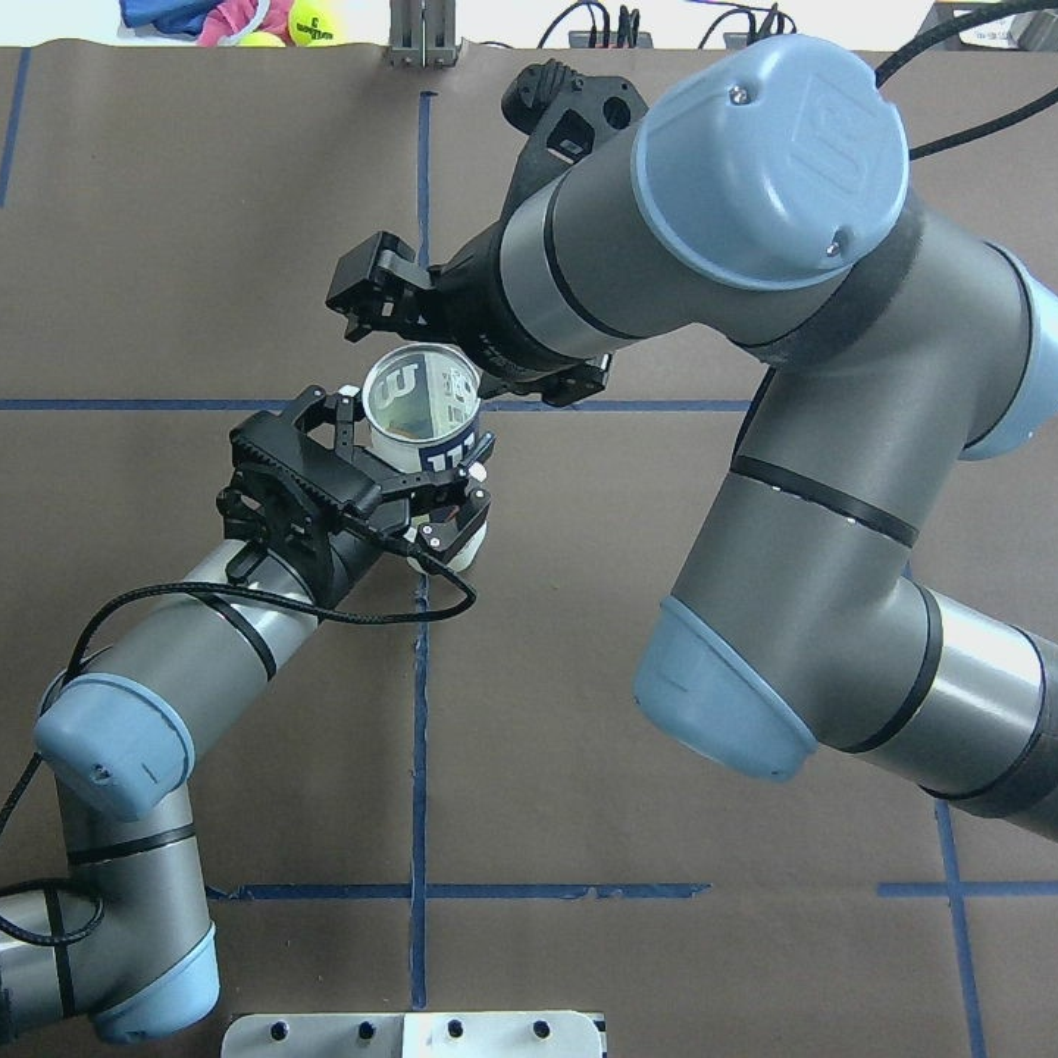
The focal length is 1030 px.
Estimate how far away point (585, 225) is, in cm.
37.2
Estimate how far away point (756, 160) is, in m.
0.302
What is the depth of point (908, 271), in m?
0.351
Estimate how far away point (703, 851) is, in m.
0.767
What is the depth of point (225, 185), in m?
0.979
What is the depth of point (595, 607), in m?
0.834
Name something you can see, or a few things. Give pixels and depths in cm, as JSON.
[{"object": "pink cloth", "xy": [229, 18], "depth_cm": 116.3}, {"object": "aluminium frame post", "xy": [422, 33], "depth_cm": 99.2}, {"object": "spare tennis ball on desk", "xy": [309, 22], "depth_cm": 112.6}, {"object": "blue cloth", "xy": [180, 19], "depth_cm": 117.1}]
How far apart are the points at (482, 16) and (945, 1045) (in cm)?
111.2
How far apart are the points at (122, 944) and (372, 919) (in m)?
0.221
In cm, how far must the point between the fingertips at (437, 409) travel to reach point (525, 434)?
20.7
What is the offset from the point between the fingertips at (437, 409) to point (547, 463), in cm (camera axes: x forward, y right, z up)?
18.4, 9.3, -2.5
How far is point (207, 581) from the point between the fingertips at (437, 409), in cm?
21.5
